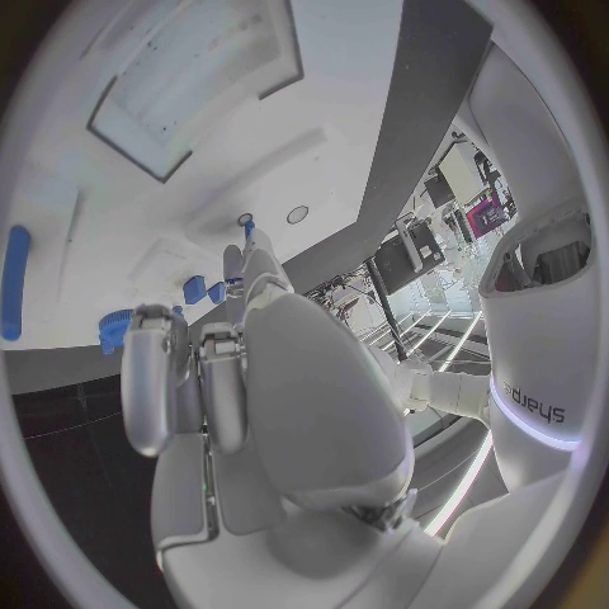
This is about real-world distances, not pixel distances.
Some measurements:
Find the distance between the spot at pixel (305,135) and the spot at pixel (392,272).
135.4 centimeters

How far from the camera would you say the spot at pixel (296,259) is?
28.0 centimeters

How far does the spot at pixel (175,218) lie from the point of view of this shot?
8.8 centimeters

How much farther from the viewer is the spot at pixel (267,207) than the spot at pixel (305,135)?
4.3 centimeters

